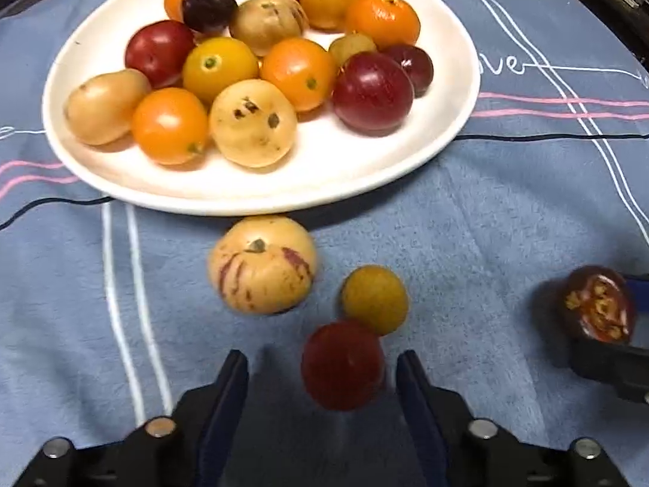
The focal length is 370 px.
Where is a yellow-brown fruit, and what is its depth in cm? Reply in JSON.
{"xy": [374, 299], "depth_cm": 13.5}
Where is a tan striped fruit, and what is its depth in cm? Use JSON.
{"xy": [262, 273], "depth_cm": 12.5}
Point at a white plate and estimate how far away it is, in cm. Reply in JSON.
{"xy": [380, 171], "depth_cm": 13.6}
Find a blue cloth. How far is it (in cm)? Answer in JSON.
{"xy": [500, 218], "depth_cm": 16.7}
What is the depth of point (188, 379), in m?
0.135
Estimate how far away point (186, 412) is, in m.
0.083
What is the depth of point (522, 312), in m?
0.151
